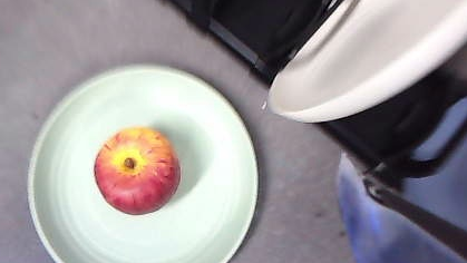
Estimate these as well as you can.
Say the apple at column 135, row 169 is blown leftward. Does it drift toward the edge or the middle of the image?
the edge
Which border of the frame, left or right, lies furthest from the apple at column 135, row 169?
right
